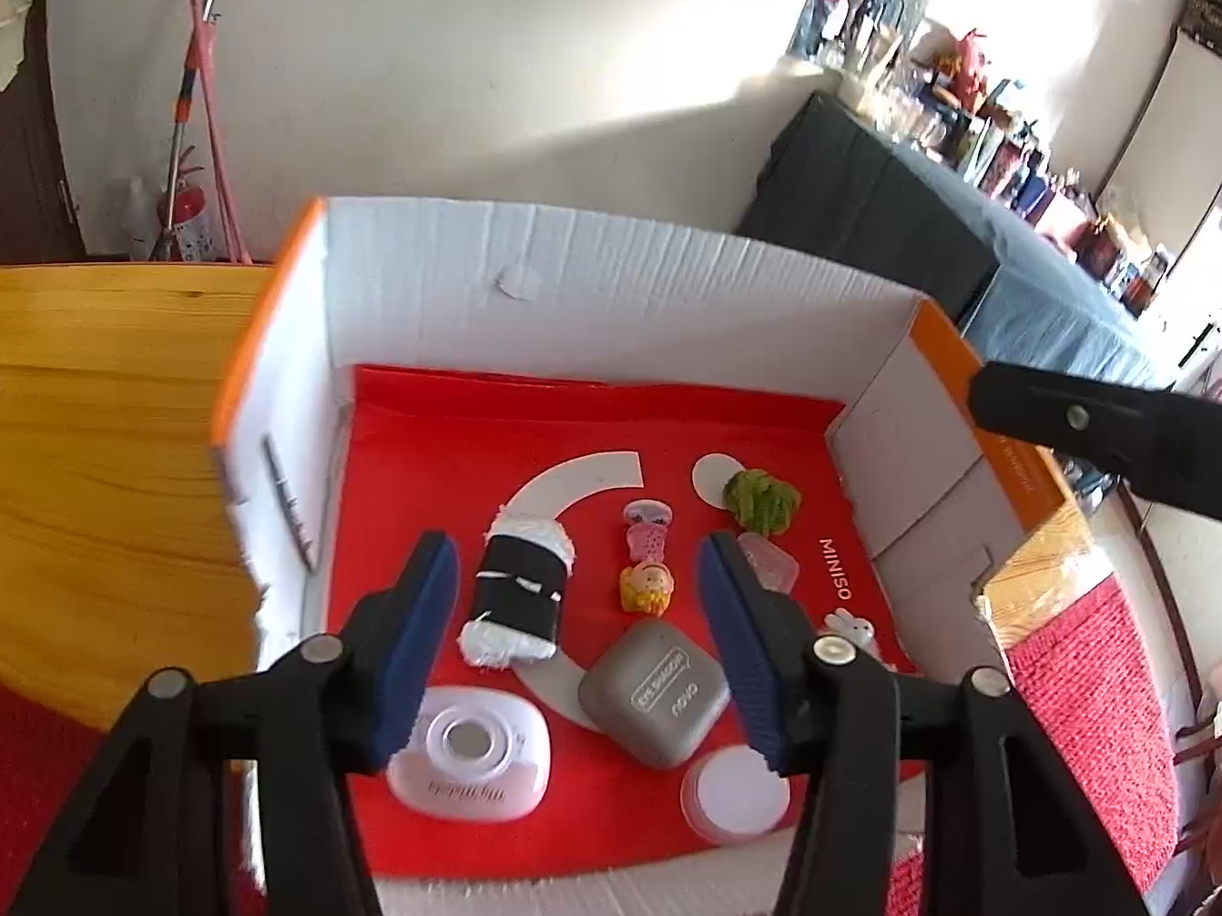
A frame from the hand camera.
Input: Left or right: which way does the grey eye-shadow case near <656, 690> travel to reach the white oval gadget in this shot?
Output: left
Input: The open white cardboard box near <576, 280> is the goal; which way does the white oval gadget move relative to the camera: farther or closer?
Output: farther
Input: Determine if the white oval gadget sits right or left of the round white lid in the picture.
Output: left
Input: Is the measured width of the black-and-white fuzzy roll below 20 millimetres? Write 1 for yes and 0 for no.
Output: 0
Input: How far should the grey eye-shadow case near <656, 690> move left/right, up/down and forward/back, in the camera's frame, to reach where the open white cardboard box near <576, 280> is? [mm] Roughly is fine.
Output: left: 27 millimetres / up: 148 millimetres / forward: 44 millimetres
